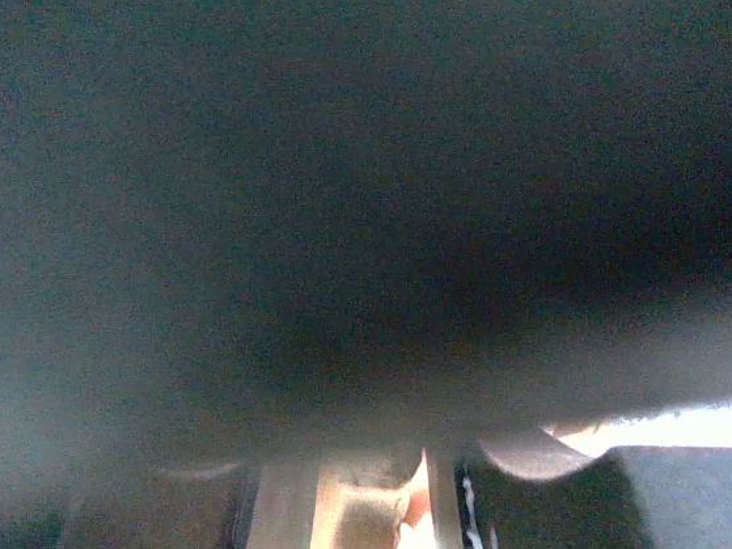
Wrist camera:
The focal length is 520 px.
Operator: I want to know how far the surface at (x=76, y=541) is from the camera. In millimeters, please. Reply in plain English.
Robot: From the lens, the surface at (x=76, y=541) is about 32 millimeters away.
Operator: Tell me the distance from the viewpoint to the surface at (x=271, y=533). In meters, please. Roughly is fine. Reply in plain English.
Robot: The distance from the camera to the surface at (x=271, y=533) is 0.07 meters.
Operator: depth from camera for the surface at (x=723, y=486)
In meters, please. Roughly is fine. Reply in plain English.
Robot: In this image, the depth of the surface at (x=723, y=486) is roughly 0.03 meters.
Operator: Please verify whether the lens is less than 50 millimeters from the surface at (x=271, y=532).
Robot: no
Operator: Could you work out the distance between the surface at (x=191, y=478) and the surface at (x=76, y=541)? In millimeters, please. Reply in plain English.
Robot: Measured in 3D, the distance from the surface at (x=191, y=478) to the surface at (x=76, y=541) is 11 millimeters.
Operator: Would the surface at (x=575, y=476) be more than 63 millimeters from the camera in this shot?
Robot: no
